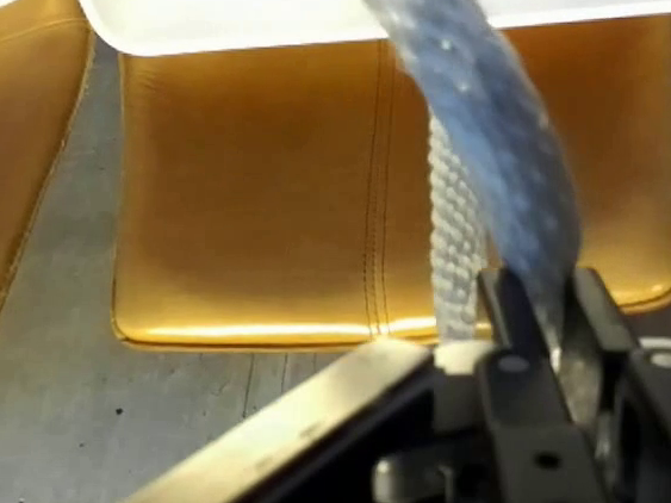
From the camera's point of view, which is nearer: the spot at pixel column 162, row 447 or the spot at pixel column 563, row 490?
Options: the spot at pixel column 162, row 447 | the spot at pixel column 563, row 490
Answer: the spot at pixel column 563, row 490
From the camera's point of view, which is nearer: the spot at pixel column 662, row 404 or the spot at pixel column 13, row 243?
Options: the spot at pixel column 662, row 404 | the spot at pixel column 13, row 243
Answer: the spot at pixel column 662, row 404
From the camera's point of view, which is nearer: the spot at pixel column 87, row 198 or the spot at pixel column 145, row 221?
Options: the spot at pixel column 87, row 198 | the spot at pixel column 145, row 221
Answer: the spot at pixel column 145, row 221
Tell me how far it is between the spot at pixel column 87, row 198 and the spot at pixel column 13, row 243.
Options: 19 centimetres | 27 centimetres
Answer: 27 centimetres
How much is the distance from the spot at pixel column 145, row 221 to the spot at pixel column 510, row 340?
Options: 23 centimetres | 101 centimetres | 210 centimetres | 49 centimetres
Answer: 49 centimetres
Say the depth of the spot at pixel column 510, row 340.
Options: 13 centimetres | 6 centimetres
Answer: 13 centimetres
